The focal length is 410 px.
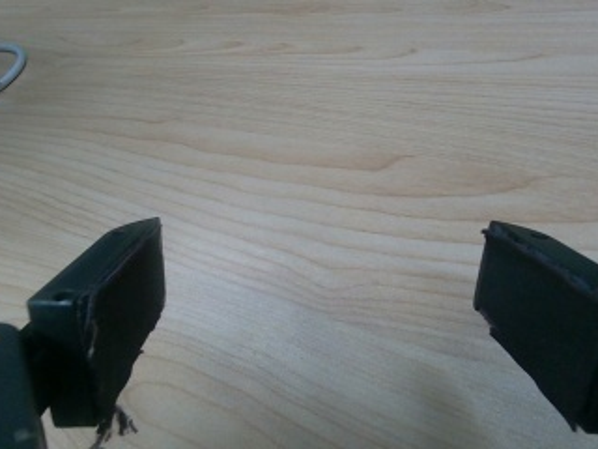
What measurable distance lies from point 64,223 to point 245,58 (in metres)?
0.155

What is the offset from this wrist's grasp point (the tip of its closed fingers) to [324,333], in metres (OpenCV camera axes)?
(0.004, 0.028, 0.015)

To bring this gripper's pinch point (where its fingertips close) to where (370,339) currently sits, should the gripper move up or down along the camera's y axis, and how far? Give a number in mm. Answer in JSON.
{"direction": "down", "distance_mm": 28}

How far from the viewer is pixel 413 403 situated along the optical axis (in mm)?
111

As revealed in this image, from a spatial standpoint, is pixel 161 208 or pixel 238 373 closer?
pixel 238 373

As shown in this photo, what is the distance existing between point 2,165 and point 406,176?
21.6 centimetres

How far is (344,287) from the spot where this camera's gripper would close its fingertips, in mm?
32

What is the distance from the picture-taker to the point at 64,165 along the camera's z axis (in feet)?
0.687

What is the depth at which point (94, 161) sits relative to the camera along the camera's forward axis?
207mm

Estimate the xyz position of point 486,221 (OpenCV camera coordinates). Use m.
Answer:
(0.067, -0.001, 0.149)

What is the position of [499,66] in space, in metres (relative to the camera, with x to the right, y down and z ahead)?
(0.105, -0.083, 0.217)

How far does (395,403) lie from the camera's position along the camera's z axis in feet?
0.366

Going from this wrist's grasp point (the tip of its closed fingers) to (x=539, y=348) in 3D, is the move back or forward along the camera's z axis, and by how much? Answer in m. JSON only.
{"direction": "back", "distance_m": 0.034}

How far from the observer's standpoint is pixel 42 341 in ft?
0.208

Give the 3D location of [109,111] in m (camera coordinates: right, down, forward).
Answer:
(-0.116, -0.069, 0.242)

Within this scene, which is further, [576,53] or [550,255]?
[576,53]

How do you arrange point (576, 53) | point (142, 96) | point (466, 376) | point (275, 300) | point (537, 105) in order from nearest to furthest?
point (466, 376) < point (275, 300) < point (537, 105) < point (576, 53) < point (142, 96)

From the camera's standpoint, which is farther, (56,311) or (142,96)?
(142,96)

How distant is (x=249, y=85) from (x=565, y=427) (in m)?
0.213

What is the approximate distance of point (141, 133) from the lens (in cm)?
22.0

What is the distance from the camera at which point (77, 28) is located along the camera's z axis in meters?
0.352

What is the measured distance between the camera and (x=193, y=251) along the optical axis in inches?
6.19

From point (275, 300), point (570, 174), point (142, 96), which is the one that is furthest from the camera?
point (142, 96)

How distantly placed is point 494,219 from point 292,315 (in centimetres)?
8.1

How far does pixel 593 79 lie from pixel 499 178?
0.087 m

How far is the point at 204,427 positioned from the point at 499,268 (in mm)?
88

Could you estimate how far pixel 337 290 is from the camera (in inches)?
5.42
